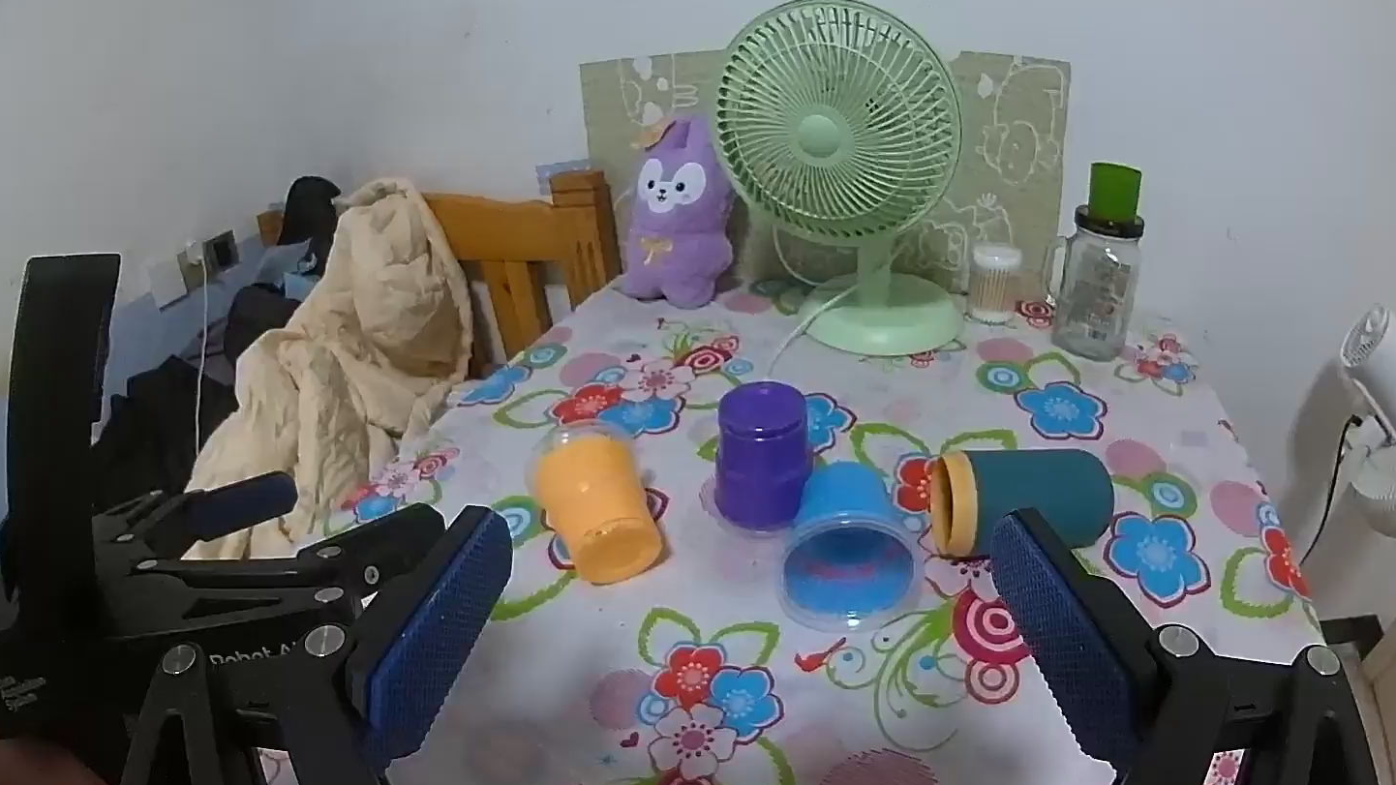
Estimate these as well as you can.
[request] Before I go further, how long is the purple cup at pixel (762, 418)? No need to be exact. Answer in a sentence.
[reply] That's around 92 mm.
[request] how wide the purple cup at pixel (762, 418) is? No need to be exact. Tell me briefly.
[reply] Close to 56 mm.
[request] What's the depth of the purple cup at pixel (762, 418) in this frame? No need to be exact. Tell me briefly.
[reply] Maybe 339 mm.
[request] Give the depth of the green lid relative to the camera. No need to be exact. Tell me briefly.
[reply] Roughly 459 mm.
